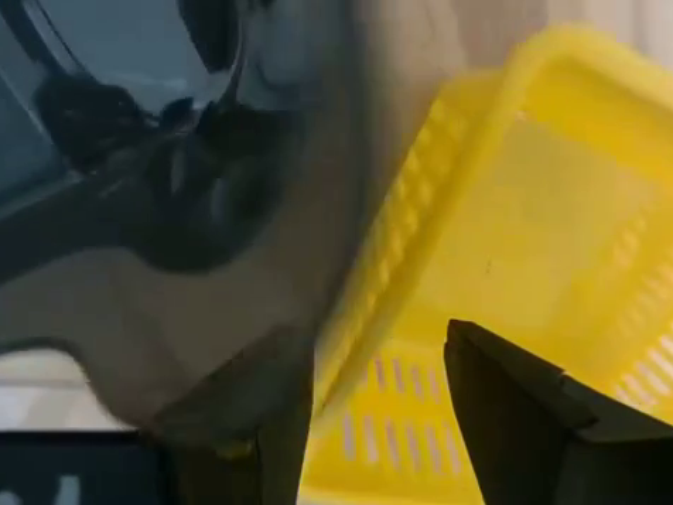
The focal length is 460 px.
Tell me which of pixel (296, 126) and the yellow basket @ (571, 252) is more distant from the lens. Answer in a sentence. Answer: The farther one is the yellow basket @ (571, 252).
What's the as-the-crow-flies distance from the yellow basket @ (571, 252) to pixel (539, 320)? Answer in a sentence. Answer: My estimate is 0.028 metres.
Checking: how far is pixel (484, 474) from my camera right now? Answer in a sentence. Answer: That's 0.089 metres.
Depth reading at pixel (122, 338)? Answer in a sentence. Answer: That's 0.151 metres.
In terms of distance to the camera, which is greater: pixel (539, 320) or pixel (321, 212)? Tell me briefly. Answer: pixel (539, 320)
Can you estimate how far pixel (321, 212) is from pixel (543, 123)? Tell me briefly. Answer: Close to 0.070 metres.
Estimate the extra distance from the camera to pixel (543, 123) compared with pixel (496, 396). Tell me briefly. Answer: 0.051 metres, approximately.
